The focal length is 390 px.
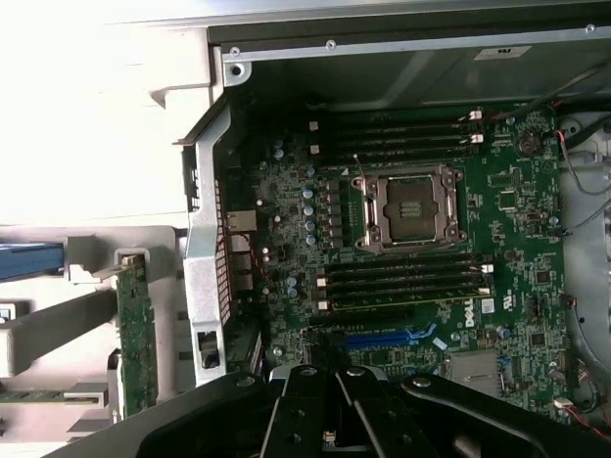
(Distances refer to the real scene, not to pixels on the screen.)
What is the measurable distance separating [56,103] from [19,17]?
0.09 m

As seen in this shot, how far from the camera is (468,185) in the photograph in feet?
1.16

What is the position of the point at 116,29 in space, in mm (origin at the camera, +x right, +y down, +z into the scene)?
(-179, -188, 359)

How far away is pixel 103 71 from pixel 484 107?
35.4cm

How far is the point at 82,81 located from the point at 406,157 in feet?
1.02

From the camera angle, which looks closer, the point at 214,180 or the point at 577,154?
the point at 214,180

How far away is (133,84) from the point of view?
361 millimetres

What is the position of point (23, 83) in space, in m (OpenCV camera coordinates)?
(-0.268, -0.138, 0.361)

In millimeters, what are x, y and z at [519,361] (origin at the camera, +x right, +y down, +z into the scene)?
(200, 124, 359)

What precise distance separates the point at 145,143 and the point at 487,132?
0.32 metres

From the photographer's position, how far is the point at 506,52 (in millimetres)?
243

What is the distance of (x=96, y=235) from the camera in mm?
362

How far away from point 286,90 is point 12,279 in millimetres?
237

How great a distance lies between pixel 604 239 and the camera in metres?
0.37

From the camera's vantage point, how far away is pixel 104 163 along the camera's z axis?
14.31 inches

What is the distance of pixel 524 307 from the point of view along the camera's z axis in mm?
358

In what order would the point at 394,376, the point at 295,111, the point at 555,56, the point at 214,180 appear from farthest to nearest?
the point at 394,376
the point at 295,111
the point at 555,56
the point at 214,180

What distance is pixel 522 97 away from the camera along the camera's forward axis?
0.35 m

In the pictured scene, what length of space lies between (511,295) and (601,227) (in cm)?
11.5

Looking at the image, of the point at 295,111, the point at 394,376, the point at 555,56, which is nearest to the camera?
the point at 555,56

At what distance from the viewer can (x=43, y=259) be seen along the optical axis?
29.8cm

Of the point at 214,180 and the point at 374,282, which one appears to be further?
the point at 374,282
